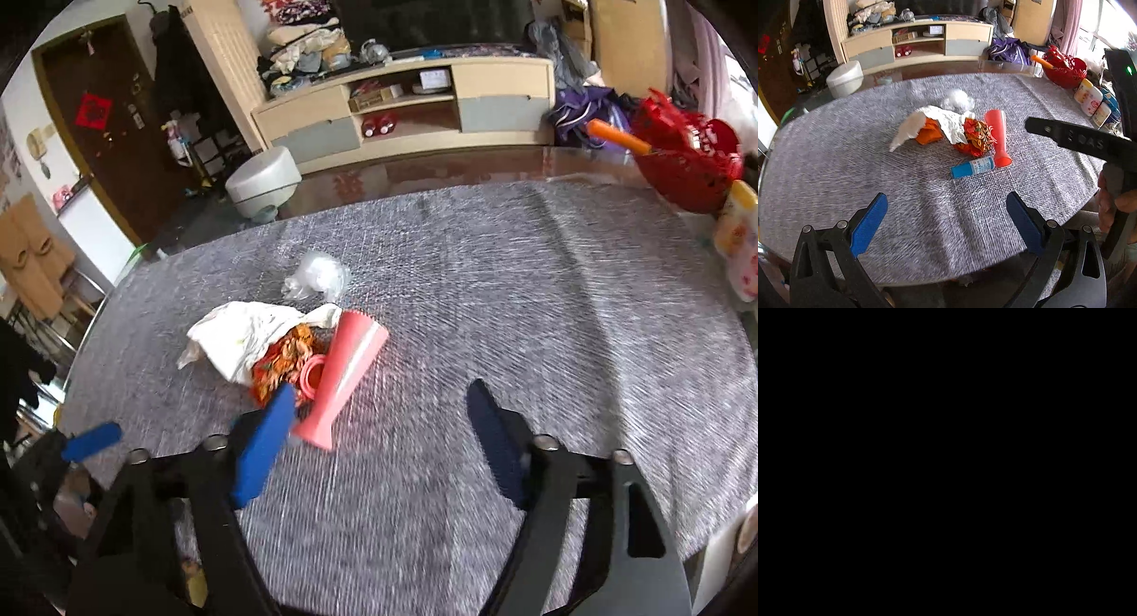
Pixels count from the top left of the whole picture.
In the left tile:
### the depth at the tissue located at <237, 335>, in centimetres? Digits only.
19.8

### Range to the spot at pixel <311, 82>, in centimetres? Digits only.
116.9

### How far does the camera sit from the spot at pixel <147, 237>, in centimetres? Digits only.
151.0

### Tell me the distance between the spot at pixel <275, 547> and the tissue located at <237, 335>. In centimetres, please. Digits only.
15.6

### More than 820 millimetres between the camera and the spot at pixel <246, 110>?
yes

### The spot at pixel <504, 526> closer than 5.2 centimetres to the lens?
no

